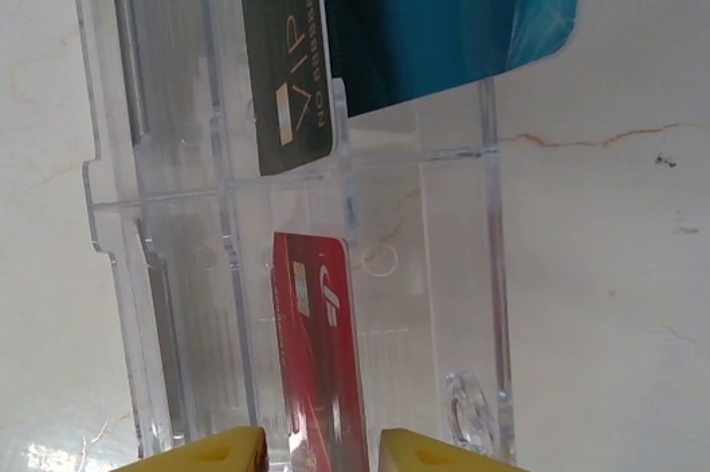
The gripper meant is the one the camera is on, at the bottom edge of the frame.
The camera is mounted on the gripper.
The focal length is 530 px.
Cam view up-or-down from the gripper axis for the red card located at [316, 343] = Up
sideways alignment to the rack located at [157, 276] = Left 0.057 meters
end effector advance needed to reach the rack located at [157, 276] = 0.090 meters
gripper advance to level with the red card located at [316, 343] = 0.016 meters
